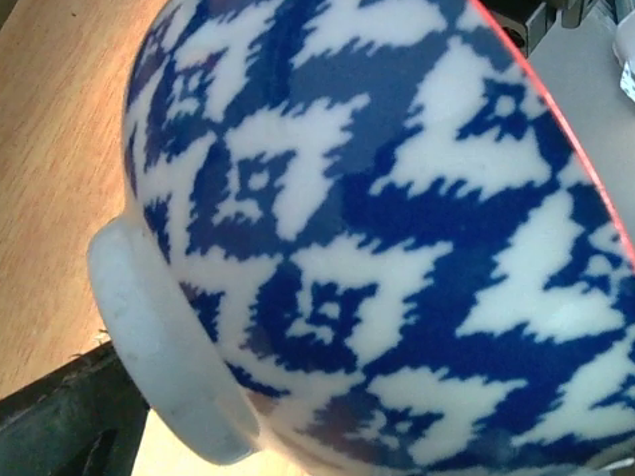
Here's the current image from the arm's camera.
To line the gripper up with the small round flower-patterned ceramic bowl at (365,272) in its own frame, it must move four centimetres up.
